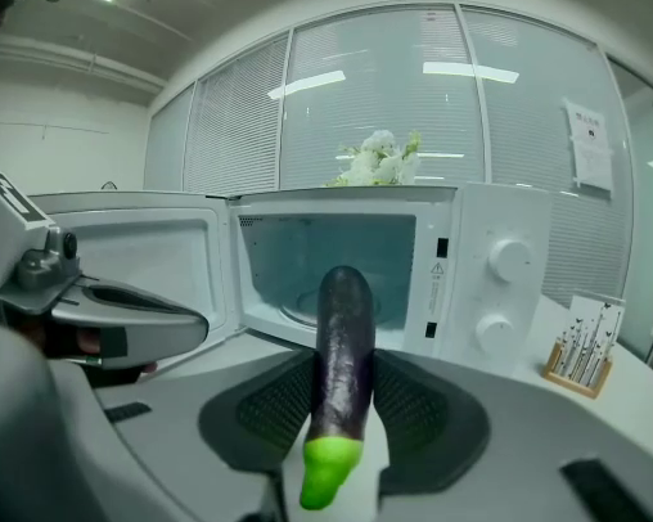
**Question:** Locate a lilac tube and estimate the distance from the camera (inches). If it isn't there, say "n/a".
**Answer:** n/a

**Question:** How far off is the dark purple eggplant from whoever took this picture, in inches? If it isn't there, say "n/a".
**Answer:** 4.8

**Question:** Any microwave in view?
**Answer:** Yes.

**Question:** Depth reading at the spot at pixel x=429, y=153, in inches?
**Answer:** 28.9

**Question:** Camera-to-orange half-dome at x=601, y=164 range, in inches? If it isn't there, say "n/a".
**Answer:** n/a

